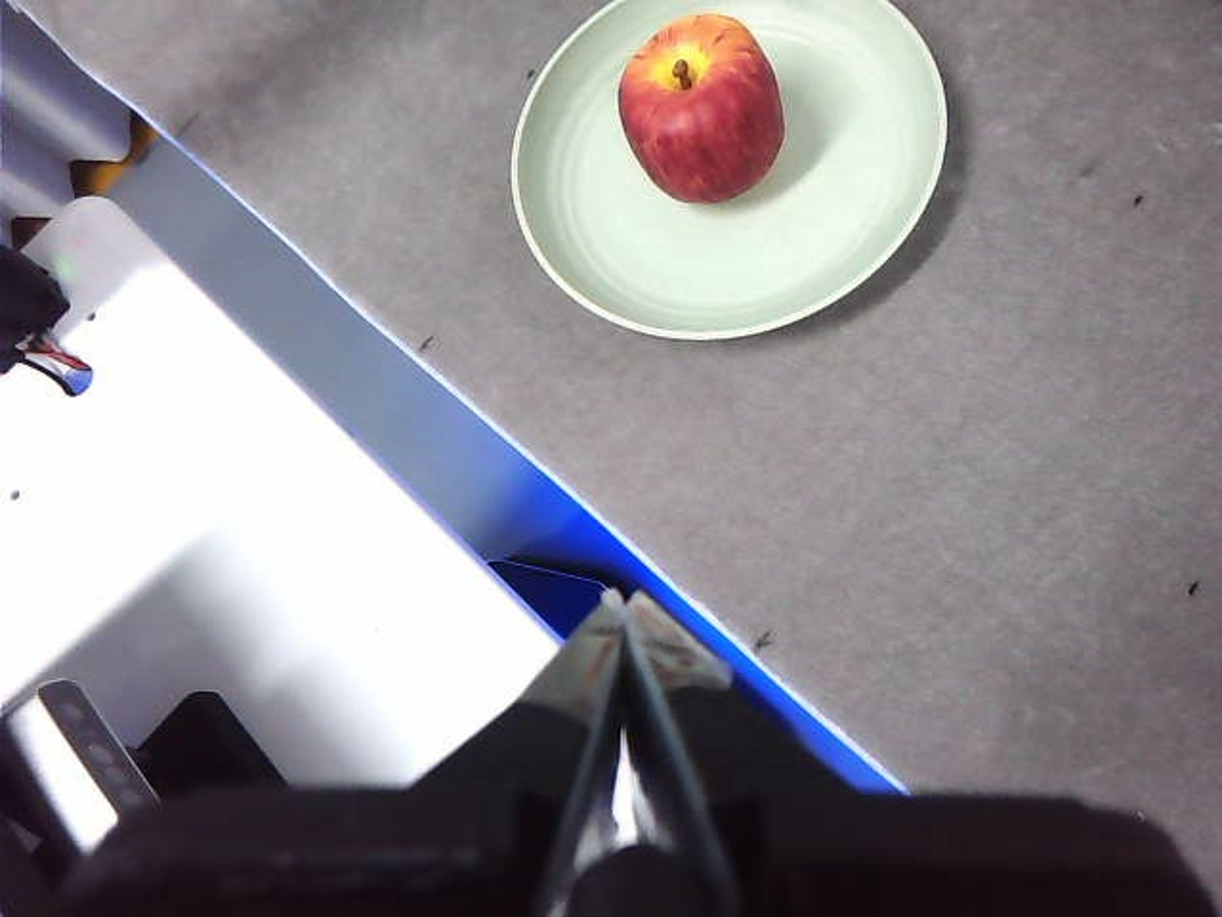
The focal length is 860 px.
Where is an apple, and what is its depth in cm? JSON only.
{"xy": [701, 107], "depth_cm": 35.8}
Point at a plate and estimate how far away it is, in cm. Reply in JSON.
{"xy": [841, 213], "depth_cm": 39.7}
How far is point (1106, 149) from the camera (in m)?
0.382
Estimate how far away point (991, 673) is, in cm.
33.5
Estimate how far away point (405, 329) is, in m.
0.438
